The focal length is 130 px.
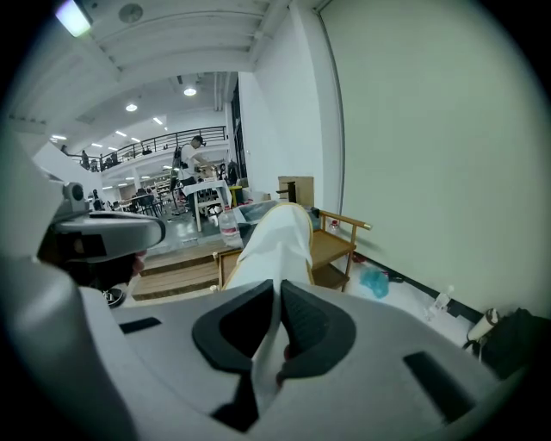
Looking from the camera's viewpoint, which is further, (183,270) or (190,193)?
(190,193)

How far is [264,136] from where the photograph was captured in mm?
1534

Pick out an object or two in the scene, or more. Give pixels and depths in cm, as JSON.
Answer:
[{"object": "slipper", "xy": [277, 241], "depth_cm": 15.8}]

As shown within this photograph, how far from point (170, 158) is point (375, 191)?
297.54 inches

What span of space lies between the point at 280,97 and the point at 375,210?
1.280m

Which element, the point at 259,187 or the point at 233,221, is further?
the point at 259,187

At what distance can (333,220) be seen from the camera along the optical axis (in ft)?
2.836

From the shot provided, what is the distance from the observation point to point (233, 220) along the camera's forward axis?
1569 mm

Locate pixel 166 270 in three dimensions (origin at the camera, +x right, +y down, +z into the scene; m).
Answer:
(-1.398, 0.710, 1.269)

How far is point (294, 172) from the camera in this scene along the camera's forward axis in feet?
3.583

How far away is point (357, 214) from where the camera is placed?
77.4 cm

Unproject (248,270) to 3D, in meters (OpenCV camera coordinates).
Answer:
(-0.032, 0.063, 0.137)

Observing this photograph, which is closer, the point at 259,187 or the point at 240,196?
the point at 259,187

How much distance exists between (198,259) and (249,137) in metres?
2.242

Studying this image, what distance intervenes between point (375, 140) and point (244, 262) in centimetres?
84.7

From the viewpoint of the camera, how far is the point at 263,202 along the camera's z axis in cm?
115.7

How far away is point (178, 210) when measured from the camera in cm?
347.7

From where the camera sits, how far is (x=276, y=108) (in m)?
1.095
